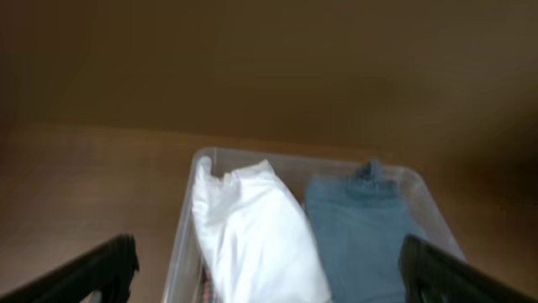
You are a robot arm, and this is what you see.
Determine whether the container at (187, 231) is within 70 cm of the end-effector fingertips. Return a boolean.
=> true
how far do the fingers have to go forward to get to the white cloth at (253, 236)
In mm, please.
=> The white cloth at (253, 236) is 194 mm ahead.
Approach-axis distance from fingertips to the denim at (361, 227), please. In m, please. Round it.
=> About 0.24 m, forward only.
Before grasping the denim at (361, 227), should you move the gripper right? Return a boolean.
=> true
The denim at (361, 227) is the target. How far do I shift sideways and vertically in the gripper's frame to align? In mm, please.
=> The sideways and vertical offset from the gripper's axis to the denim at (361, 227) is 133 mm to the right and 201 mm down.
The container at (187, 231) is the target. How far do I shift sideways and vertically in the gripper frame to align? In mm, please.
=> Aligning the claw with the container at (187, 231) in the end effector's frame takes 103 mm to the left and 165 mm down.
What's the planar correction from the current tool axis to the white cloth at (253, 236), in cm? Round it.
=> The gripper should go 2 cm to the left and 18 cm down.
